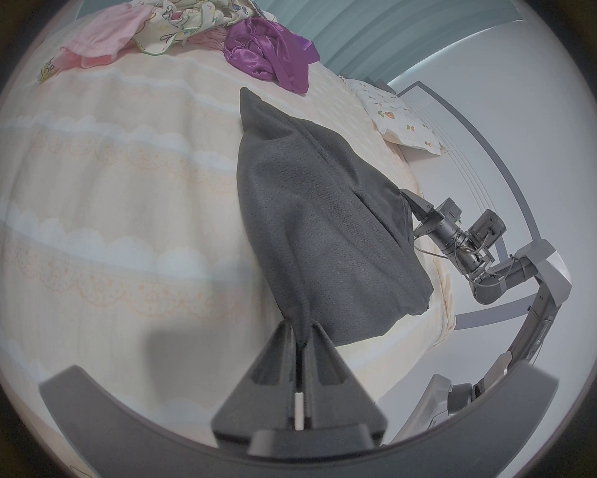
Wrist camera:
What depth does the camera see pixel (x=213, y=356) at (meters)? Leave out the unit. 0.065
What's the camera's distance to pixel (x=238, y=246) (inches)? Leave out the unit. 3.8
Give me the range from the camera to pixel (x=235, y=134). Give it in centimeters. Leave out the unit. 12.1
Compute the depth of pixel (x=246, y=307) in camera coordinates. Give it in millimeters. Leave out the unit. 85
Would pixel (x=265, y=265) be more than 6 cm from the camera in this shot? Yep.
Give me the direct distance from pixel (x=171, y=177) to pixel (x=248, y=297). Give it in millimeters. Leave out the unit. 88
